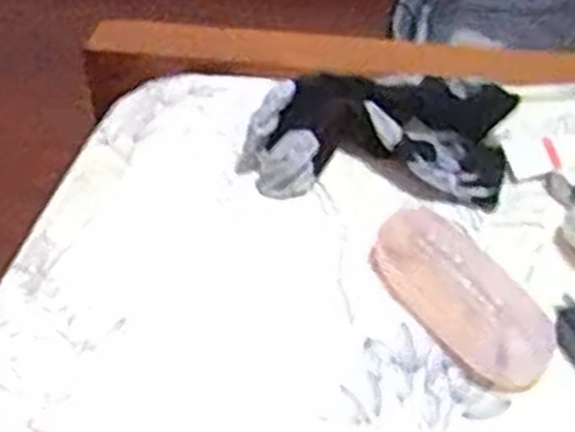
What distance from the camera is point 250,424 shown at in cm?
60.8

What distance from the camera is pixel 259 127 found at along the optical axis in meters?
0.78

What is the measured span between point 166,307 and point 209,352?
0.196ft

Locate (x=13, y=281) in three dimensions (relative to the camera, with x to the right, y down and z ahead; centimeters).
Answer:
(-20.8, 4.9, 72.2)

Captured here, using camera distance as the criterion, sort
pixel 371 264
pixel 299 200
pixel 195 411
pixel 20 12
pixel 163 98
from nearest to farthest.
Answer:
pixel 195 411 → pixel 371 264 → pixel 299 200 → pixel 163 98 → pixel 20 12

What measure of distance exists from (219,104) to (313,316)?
255 millimetres

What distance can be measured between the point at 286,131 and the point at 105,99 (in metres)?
0.30

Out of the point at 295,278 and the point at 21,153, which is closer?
the point at 295,278

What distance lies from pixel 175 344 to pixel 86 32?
473 millimetres

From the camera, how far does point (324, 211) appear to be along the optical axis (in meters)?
0.76

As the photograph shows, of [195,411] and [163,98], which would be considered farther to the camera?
[163,98]

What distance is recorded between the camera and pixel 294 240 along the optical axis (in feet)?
2.44

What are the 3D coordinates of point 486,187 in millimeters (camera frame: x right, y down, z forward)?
(157, -22, 759)

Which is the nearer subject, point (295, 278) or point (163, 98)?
point (295, 278)

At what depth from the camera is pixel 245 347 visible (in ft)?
2.15

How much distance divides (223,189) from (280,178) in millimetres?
55

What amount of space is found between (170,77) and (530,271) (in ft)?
1.31

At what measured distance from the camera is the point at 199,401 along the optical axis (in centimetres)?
62.0

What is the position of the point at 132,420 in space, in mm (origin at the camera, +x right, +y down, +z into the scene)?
(-99, 131, 609)

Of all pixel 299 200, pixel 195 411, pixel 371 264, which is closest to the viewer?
pixel 195 411

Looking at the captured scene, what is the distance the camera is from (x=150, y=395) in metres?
0.62

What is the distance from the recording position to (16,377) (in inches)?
24.60

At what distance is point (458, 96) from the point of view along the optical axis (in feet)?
2.71
